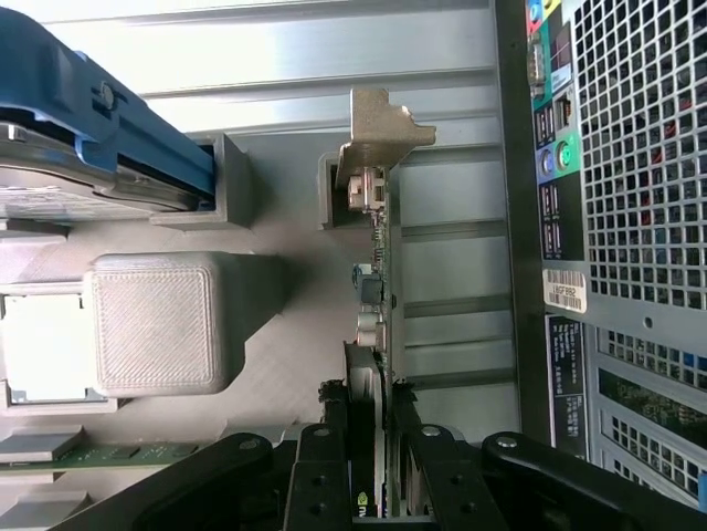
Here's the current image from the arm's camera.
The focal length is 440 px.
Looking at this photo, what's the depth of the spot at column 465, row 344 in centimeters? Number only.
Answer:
23.3
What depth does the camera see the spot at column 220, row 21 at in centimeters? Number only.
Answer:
22.4
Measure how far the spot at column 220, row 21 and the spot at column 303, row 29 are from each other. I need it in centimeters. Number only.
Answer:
4.3
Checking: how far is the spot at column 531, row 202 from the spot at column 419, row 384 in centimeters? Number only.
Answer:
11.0
